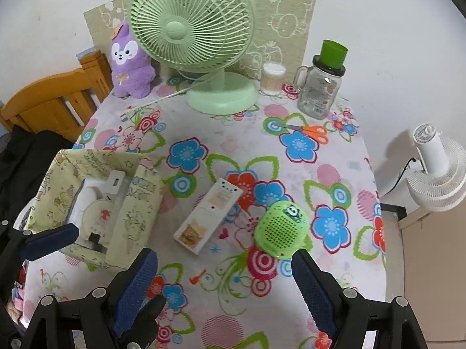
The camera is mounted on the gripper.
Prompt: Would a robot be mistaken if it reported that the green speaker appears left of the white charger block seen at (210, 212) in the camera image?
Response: yes

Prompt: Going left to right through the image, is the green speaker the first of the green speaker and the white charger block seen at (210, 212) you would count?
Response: no

